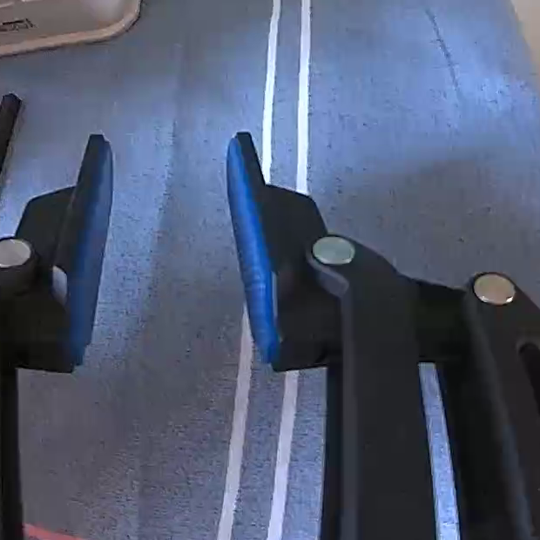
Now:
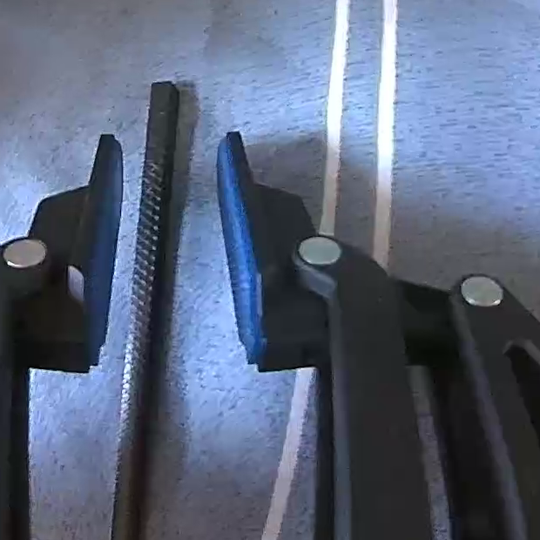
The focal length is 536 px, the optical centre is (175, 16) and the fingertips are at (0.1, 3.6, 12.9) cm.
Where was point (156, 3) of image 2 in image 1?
[139, 68]
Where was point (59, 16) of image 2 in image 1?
[66, 83]
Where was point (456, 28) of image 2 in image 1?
[356, 59]
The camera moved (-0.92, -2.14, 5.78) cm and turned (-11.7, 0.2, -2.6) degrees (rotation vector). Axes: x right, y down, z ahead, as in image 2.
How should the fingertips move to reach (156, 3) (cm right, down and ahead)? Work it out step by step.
Match in image 1: (139, 68)
Lens distortion: small
Corrected for the turn = (139, 68) rotated by (11.7, -0.2, 2.6) degrees = (137, -44)
Disparity in y = -44 − 3 = -47 px
Pixels from centre = -44 − 16 = -60 px
Depth = (focal length × move down − pixels from centre × move ahead) ÷ disparity = (536 × (-2.14) − (-60) × 5.78) ÷ (-47) = (-1147.04 − (-346.8)) ÷ (-47) = -800.24 ÷ (-47) = 17.0 cm
Right of the camera = (x − centre x) × depth ÷ focal length = (156 − 175) × 17.0 ÷ 536 = -0.6 cm
Down from the camera = (y − centre y) × depth ÷ focal length = (3 − 16) × 17.0 ÷ 536 = -0.4 cm
Offset = (right, down, depth) − fingertips = (-0.6, -0.4, 17.0) − (0.1, 3.6, 12.9) = (-0.7, -4.0, 4.1) cm
Between the fingers? no
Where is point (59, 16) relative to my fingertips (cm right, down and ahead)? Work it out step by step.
Match in image 1: (66, 83)
Lens distortion: small
Corrected for the turn = (66, 83) rotated by (11.7, -0.2, 2.6) degrees = (64, -32)
Disparity in y = -32 − 16 = -48 px
Pixels from centre = -32 − 16 = -48 px
Depth = (focal length × move down − pixels from centre × move ahead) ÷ disparity = (536 × (-2.14) − (-48) × 5.78) ÷ (-48) = (-1147.04 − (-277.44)) ÷ (-48) = -869.6 ÷ (-48) = 18.1 cm
Right of the camera = (x − centre x) × depth ÷ focal length = (59 − 175) × 18.1 ÷ 536 = -3.9 cm
Down from the camera = (y − centre y) × depth ÷ focal length = (16 − 16) × 18.1 ÷ 536 = 0.0 cm
Offset = (right, down, depth) − fingertips = (-3.9, 0.0, 18.1) − (0.1, 3.6, 12.9) = (-4.0, -3.6, 5.2) cm
Between the fingers? no
